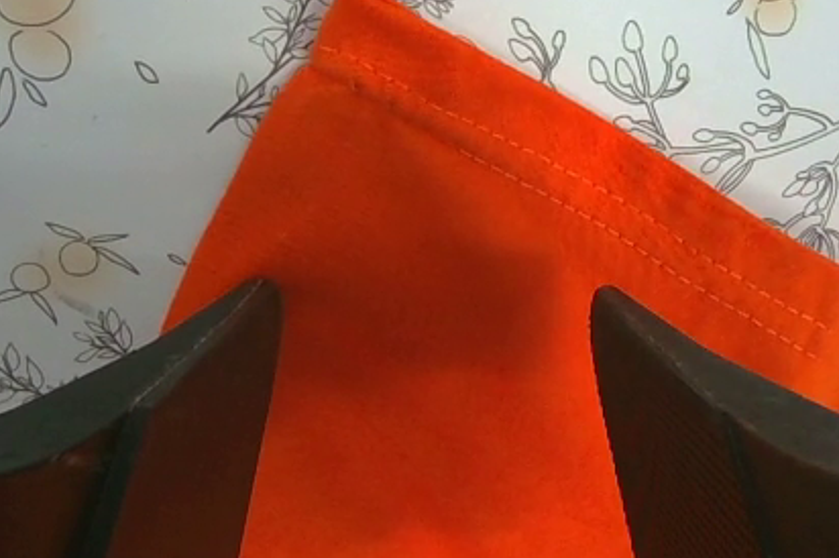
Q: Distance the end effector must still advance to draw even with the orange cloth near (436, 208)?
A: 1.6 cm
